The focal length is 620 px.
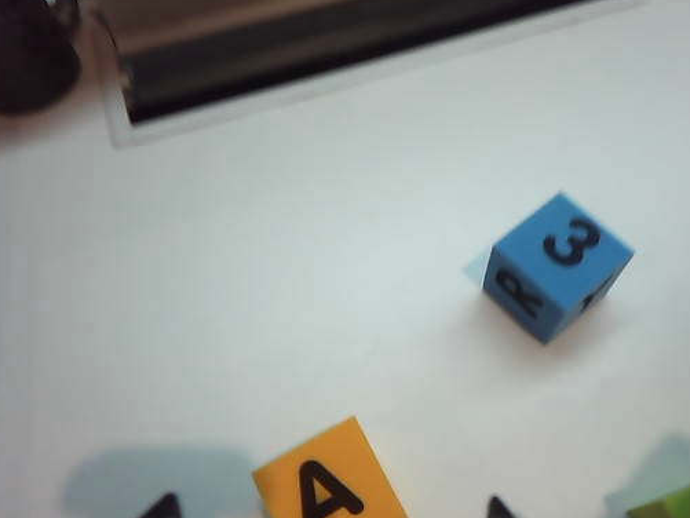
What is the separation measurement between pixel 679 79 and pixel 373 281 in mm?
257

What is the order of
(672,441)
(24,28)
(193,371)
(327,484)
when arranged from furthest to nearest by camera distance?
(24,28) > (193,371) > (672,441) > (327,484)

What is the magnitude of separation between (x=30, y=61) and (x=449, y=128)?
276 millimetres

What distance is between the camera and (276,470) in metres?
0.271

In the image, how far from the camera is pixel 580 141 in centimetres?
40.0

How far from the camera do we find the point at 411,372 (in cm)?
33.7

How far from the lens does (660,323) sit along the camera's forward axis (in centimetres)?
33.7

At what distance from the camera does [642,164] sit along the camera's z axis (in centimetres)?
38.7

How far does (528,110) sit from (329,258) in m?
0.170

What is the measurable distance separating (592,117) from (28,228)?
14.45 inches

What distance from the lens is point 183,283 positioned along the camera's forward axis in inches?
14.81

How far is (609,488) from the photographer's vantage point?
0.300m

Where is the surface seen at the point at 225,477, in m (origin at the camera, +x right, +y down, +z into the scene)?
(-0.060, 0.110, 0.321)

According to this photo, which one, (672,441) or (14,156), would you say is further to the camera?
(14,156)

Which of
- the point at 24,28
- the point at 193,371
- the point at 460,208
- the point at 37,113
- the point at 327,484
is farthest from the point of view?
the point at 37,113

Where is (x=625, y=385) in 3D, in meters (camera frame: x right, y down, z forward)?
(0.149, 0.067, 0.323)

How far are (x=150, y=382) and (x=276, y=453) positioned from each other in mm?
81

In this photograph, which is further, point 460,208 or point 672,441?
point 460,208

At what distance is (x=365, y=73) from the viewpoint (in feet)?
1.452

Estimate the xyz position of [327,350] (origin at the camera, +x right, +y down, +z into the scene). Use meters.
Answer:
(-0.010, 0.051, 0.348)

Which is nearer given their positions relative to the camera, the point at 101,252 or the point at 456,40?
the point at 101,252

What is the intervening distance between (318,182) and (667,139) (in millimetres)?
227

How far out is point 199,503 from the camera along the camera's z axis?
31.6 cm
